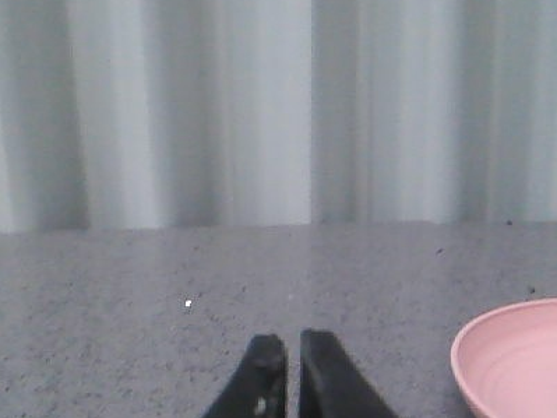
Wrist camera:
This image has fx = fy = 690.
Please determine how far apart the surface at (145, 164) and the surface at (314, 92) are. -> 18.5 cm
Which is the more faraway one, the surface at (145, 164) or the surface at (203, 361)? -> the surface at (145, 164)
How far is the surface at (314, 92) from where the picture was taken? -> 69.1 cm
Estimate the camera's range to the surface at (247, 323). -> 45.7 cm
